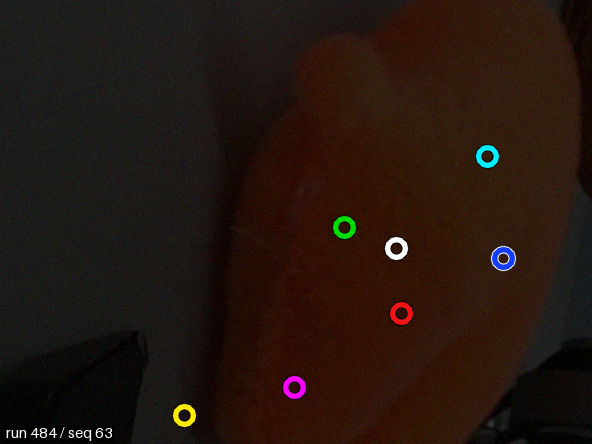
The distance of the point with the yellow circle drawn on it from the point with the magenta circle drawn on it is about 18 mm.
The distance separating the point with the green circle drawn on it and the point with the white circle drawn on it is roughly 8 mm.
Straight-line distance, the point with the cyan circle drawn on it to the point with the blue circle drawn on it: 16 mm.
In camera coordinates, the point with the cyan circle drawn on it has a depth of 119 mm.
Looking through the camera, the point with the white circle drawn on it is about 110 mm away.
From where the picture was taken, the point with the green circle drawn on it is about 109 mm away.
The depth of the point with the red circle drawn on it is 112 mm.
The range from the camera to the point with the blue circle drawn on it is 122 mm.
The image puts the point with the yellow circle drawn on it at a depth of 117 mm.
